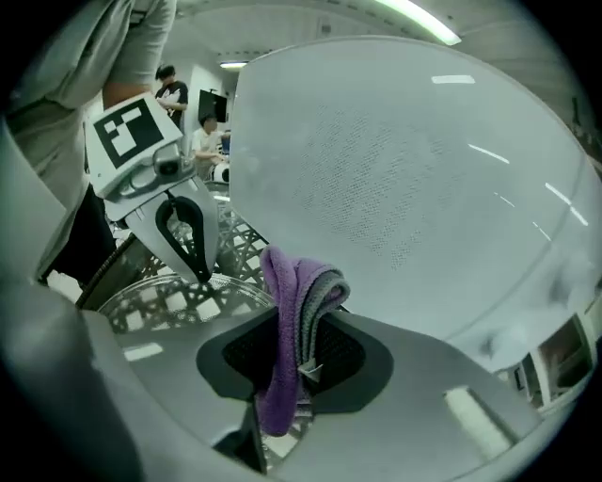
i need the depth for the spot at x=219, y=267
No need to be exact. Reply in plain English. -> In camera coordinates, the spot at x=219, y=267 has a depth of 19 centimeters.
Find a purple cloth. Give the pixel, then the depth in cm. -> x=281, y=310, 9 centimeters
